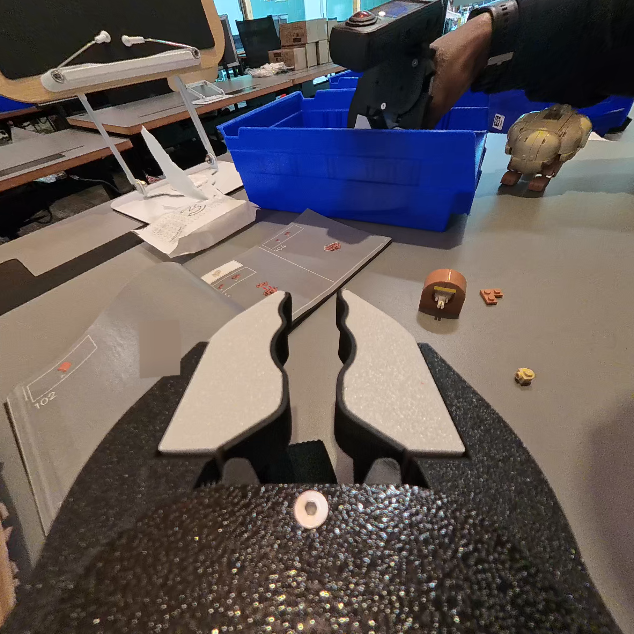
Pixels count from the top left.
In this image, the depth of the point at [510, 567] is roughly 4 cm.
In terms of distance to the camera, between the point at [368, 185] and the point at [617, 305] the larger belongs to the point at [368, 185].
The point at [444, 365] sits 9 cm from the camera.
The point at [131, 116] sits 152 cm from the camera.
